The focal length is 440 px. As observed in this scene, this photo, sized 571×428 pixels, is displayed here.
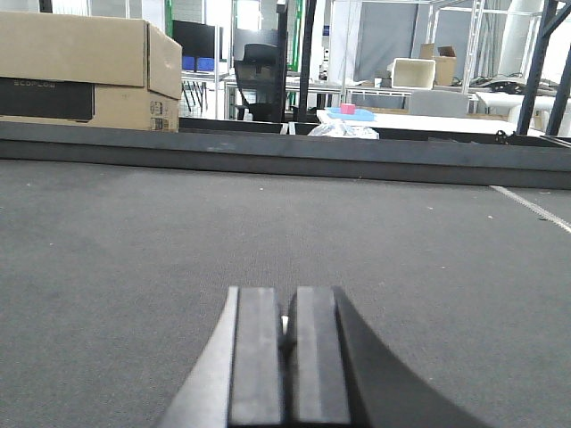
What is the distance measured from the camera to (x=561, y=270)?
0.543m

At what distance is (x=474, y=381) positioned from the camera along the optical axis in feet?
1.141

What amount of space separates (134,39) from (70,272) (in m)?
0.562

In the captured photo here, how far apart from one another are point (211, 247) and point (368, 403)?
50.1 cm

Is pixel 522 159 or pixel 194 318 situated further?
pixel 522 159

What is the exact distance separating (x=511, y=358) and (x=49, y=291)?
0.432 m

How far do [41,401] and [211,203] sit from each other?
44.1 cm

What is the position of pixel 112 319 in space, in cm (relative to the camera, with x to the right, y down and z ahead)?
(-15.4, 10.8, 39.8)

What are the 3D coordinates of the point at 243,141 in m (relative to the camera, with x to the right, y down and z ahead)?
(-0.086, -0.120, 0.909)

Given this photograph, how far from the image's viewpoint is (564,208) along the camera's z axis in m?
0.790

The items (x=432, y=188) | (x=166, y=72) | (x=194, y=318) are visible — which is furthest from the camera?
(x=166, y=72)

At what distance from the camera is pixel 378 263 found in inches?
21.37

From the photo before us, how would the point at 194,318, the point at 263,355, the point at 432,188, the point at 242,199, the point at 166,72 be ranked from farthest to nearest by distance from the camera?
the point at 166,72, the point at 432,188, the point at 242,199, the point at 194,318, the point at 263,355

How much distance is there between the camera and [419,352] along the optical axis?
0.379 meters

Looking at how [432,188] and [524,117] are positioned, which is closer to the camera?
[432,188]

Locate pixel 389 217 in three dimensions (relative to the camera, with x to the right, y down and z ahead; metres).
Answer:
(0.167, 0.028, 0.706)

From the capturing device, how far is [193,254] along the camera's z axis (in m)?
0.538

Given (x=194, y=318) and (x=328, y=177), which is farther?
(x=328, y=177)

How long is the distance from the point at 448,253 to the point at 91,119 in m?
0.738

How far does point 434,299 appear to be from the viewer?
466 mm

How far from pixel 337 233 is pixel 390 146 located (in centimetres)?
34.6

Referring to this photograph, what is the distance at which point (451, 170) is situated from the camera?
912 millimetres

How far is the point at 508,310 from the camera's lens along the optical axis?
17.71 inches
